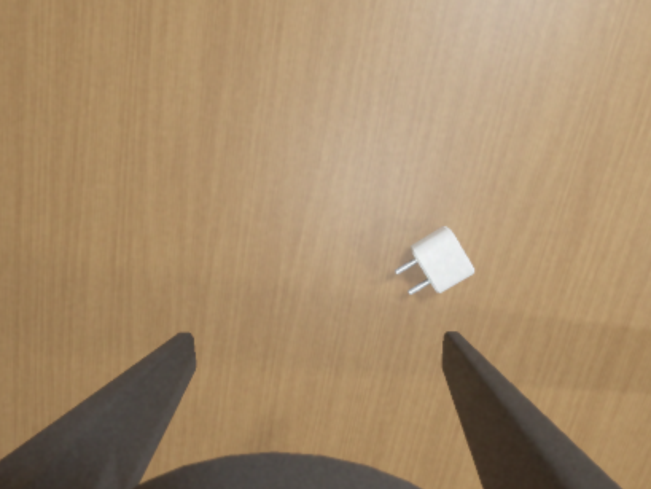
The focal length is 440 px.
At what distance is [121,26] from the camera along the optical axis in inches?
12.60

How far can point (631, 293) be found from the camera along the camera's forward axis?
1.096ft

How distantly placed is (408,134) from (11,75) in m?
0.29

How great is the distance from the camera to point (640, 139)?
1.021 ft

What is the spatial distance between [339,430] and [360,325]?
9.9 cm

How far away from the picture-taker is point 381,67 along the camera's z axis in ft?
1.03

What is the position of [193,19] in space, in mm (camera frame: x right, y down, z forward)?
(-90, -153, 316)

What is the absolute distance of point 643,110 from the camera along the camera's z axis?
0.31m

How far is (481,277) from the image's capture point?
0.34 meters

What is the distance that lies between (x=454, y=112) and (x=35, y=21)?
0.30 m

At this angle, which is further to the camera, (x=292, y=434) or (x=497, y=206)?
(x=292, y=434)

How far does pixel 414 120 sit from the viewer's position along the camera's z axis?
0.32 m

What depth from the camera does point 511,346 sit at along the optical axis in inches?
13.75

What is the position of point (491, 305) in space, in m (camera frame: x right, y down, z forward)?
(0.131, 0.048, 0.343)

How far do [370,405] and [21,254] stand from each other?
30.6 centimetres

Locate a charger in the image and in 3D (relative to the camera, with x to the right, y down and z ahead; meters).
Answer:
(440, 260), at (0.082, 0.012, 0.313)

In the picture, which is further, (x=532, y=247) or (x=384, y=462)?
(x=384, y=462)
